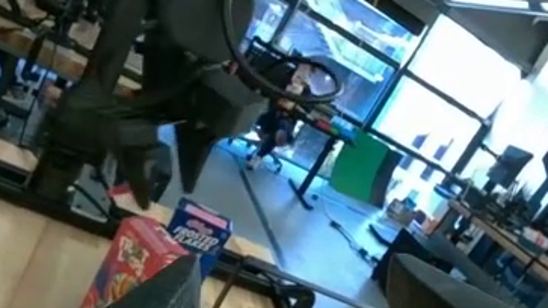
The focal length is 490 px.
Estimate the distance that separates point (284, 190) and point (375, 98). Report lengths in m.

about 1.309 m

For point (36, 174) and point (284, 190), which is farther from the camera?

point (284, 190)

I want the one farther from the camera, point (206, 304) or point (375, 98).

point (375, 98)

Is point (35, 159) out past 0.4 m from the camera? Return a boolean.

true

